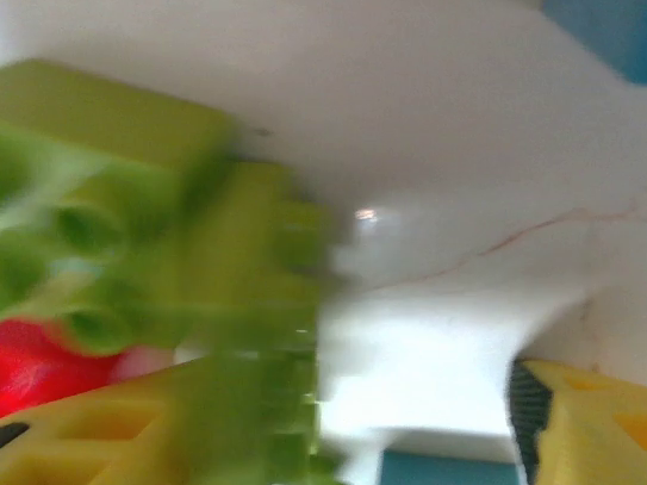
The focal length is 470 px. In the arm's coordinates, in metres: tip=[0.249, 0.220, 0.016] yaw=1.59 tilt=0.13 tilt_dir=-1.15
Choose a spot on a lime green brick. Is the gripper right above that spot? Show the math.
Lime green brick: pixel (144, 211)
Where the gripper would land: (385, 377)
Error right in the image ≈ -0.028 m
Error up in the image ≈ 0.048 m
Image right, in the arm's axes = (cos(yaw), sin(yaw)) = (cos(1.59), sin(1.59)) = (-0.019, 1.000)
Image up, in the arm's axes = (-sin(yaw), cos(yaw)) = (-1.000, -0.019)
Move = error right × image right + error up × image up = -0.028 × (-0.019, 1.000) + 0.048 × (-1.000, -0.019) = (-0.047, -0.029) m
New position = tip + move = (0.249, 0.220) + (-0.047, -0.029) = (0.202, 0.191) m
Length of the move = √((-0.047)² + (-0.029)²) = 0.055 m
Lined up (within 0.02 m)? 0.055 ≥ 0.02, so no
